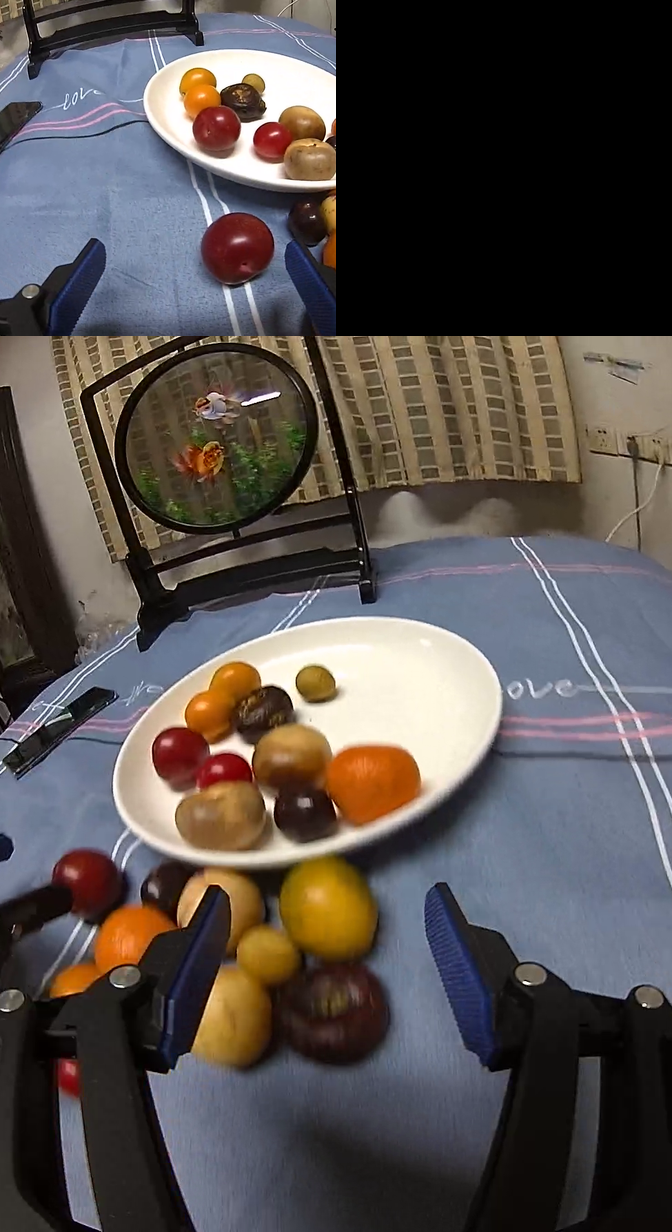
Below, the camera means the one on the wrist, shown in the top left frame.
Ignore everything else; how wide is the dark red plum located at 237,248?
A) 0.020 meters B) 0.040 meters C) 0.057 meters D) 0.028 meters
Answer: B
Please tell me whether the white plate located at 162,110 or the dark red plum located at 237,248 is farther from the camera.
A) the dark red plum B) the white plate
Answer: B
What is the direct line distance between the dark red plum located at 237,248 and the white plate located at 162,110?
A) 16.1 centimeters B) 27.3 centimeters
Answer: A
